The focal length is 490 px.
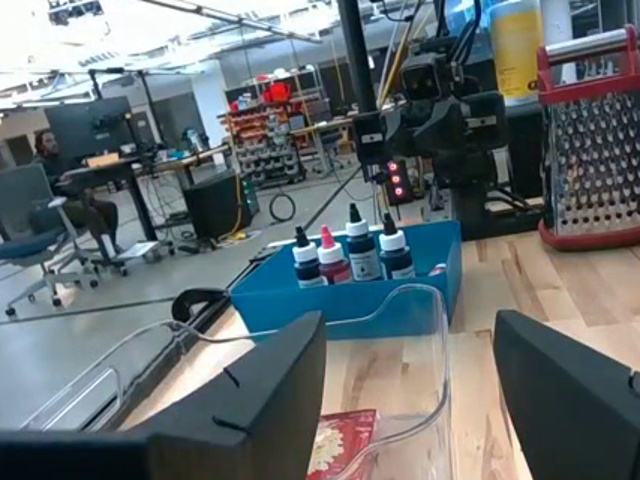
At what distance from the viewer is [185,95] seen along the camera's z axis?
4.95 m

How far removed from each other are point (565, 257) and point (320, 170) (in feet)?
15.60

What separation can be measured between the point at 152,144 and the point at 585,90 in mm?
4288

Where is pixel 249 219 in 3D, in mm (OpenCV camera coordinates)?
(-685, -200, 4915)

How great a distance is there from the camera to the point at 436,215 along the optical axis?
77.2cm

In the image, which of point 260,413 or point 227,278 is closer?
point 260,413

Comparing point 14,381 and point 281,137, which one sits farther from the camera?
point 281,137

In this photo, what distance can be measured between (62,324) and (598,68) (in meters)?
3.77

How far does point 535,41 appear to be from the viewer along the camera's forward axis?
97.0 centimetres

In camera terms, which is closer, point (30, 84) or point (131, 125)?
point (131, 125)

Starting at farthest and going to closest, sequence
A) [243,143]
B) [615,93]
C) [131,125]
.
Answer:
[243,143] > [131,125] > [615,93]

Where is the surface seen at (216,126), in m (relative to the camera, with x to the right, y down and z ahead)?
(-1.028, -1.140, 5.019)

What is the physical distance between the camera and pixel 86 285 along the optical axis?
4.47 m

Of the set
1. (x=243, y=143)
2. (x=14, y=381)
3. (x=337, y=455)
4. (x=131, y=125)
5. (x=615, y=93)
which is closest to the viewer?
(x=337, y=455)

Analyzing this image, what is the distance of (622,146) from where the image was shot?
54.0 cm

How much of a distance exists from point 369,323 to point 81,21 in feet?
17.59

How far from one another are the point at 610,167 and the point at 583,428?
23.04 inches

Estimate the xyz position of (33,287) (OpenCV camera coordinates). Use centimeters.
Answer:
(-243.1, 40.5, 437.9)

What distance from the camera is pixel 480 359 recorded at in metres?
0.42

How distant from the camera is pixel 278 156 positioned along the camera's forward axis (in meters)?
5.06

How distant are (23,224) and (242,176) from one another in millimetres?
1841

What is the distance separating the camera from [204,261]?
4284 millimetres

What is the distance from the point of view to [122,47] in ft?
16.15
